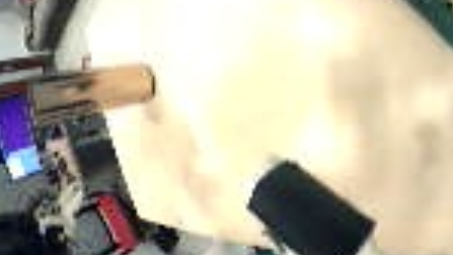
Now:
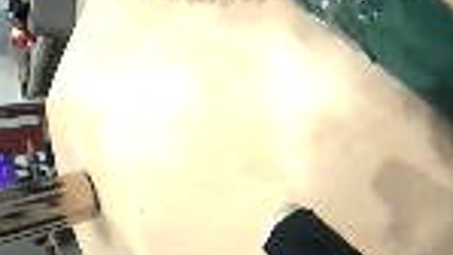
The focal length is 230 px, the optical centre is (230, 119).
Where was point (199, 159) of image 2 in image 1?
[261, 14]
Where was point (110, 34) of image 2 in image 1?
out of view
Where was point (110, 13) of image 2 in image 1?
out of view
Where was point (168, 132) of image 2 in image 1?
[239, 3]
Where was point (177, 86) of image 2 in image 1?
out of view
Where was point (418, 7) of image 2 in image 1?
out of view
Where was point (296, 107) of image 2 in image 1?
out of view
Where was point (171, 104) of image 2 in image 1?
out of view
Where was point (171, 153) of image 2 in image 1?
[241, 16]
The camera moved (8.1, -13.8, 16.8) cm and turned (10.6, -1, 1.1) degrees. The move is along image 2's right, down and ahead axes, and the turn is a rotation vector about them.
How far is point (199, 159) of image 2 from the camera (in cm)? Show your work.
Match in image 1: (261, 14)
Lens distortion: too large to triangulate
Depth by eye ≈ 20.4 cm
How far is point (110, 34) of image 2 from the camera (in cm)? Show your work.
Match in image 1: out of view, so can't triangulate
Depth by eye ≈ 29.8 cm
